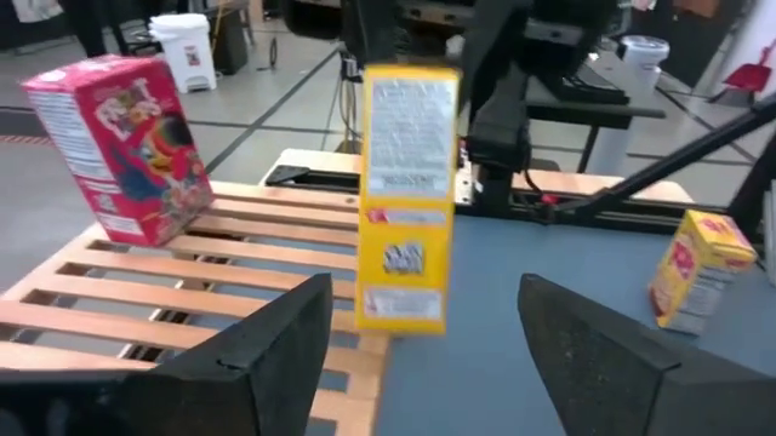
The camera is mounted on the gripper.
<question>If you measured the yellow box at (410,199) with a tape, what would you get along its longest side in inches? Tell me briefly.</question>
<answer>Estimated 4.7 in.</answer>
<question>How wide is the yellow box at (410,199), for grasping purposes in inches? Tell me briefly.</question>
<answer>Just about 1.6 in.</answer>
<question>Where along the depth axis is the yellow box at (410,199), counting from the camera in inches? Answer in a sentence.</question>
<answer>I'd say 6.8 in.</answer>
